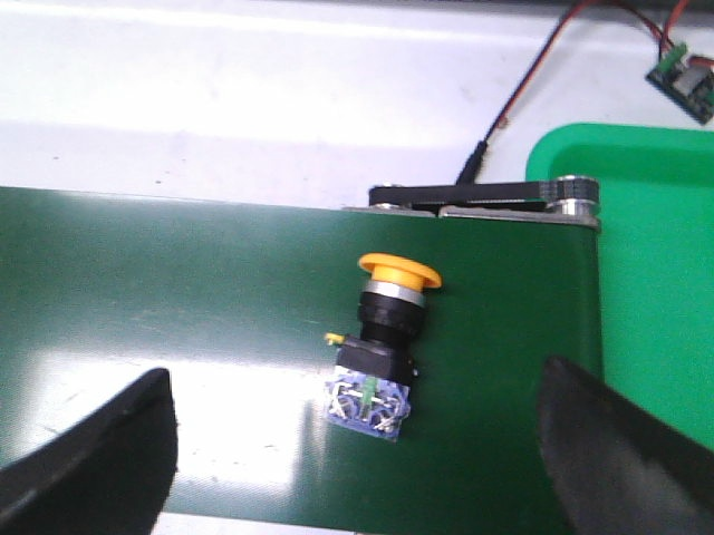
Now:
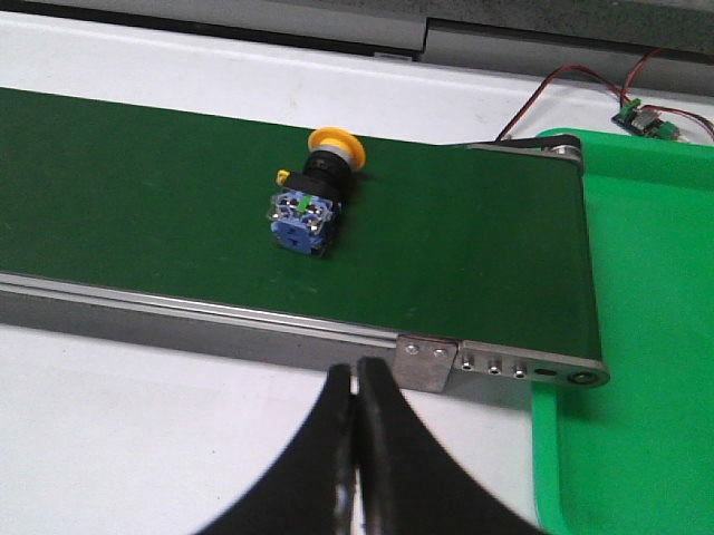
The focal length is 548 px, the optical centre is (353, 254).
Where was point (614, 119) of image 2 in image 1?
[649, 78]
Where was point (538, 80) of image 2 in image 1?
[548, 16]
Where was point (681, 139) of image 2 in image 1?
out of view
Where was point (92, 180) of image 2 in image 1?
out of view
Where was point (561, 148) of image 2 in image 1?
[573, 204]
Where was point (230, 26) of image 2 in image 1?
out of view
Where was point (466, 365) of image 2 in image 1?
out of view
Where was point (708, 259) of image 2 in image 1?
out of view
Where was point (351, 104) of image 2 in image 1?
[294, 87]
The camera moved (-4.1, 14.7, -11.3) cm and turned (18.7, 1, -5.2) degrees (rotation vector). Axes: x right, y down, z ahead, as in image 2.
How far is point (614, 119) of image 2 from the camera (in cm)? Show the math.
Same point in image 1: (649, 78)
Lens distortion: small
Corrected for the turn = (649, 78) rotated by (-18.7, -1, 5.2) degrees = (631, 288)
Disparity in y = 288 - 119 = 169 px
Pixels from centre = 288 - 254 = 34 px
Depth = (focal length * move down - pixels from centre * move ahead) / disparity = (548 * 14.7 - 34 * (-11.3)) / 169 = (8055.6 - (-384.2)) / 169 = 8439.8 / 169 = 49.9 cm
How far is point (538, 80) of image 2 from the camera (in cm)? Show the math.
Same point in image 1: (548, 16)
Lens distortion: small
Corrected for the turn = (548, 16) rotated by (-18.7, -1, 5.2) degrees = (534, 225)
Disparity in y = 225 - 80 = 145 px
Pixels from centre = 225 - 254 = -29 px
Depth = (focal length * move down - pixels from centre * move ahead) / disparity = (548 * 14.7 - (-29) * (-11.3)) / 145 = (8055.6 - 327.7) / 145 = 7727.9 / 145 = 53.3 cm
